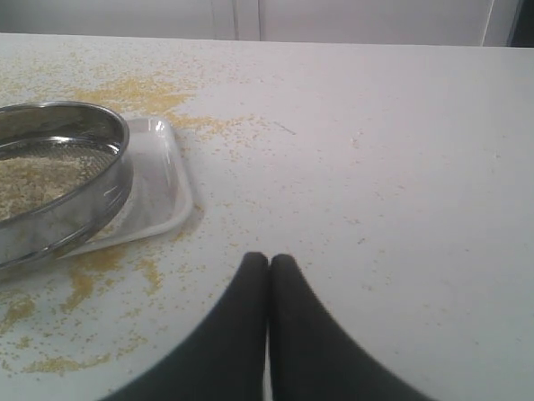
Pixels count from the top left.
Lateral offset, tool tip to the white tray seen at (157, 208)? Use cm.
It comes to 9.5cm to the left.
Lateral offset, tool tip to the sieve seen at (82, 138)? Use cm.
It comes to 18.5cm to the left.
Tell me how much farther the gripper must advance to line up with the sieve. Use cm.
About 33.2cm.
Along the line the hand is pointing, how far ahead of the fingertips does the white tray lie? Use cm.
Around 25.2cm forward.
